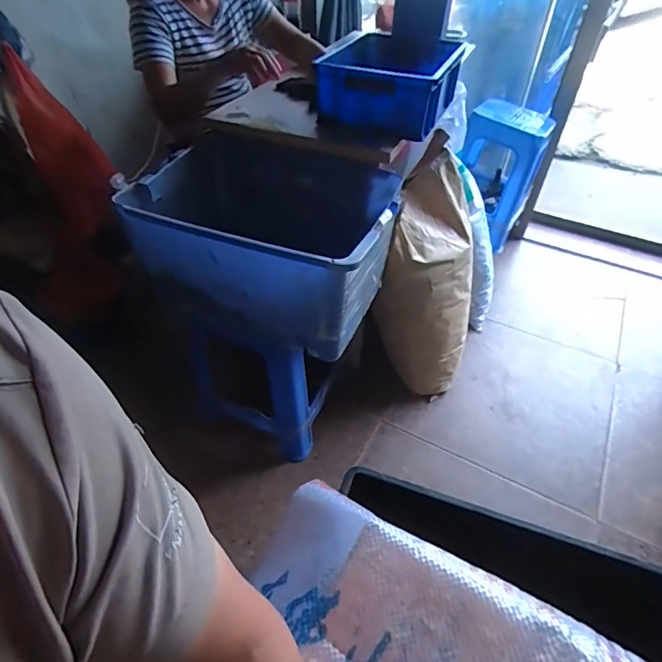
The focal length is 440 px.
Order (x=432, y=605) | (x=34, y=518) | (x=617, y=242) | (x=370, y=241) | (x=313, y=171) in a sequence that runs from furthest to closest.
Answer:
(x=617, y=242) → (x=313, y=171) → (x=370, y=241) → (x=432, y=605) → (x=34, y=518)

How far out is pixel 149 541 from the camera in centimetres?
20.1

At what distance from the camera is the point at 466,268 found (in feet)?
3.997

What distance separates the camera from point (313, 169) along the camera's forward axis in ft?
3.337

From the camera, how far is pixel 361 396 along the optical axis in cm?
132.1

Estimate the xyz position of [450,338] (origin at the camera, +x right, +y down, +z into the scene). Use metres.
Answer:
(0.354, 0.023, 1.302)

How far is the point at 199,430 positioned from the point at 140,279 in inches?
23.74

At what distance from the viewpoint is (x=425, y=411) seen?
137.1 cm

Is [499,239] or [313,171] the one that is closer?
[313,171]

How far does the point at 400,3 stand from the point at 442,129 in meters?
0.333

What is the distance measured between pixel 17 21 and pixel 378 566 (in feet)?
4.824

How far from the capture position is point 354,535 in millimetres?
386

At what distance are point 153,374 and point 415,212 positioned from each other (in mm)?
812

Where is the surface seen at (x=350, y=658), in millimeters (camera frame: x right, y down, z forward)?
(14, 237, 318)

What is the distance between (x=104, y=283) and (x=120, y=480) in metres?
1.455

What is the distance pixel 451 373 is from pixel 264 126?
0.880 meters

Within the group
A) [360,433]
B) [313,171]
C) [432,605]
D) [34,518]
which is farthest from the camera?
[360,433]

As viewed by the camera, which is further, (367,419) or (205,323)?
(367,419)

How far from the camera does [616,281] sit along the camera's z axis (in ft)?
6.078

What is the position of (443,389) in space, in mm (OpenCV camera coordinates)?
(355, 186, 1394)

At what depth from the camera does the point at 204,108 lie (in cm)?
109.9

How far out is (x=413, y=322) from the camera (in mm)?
1231

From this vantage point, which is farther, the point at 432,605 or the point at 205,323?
the point at 205,323
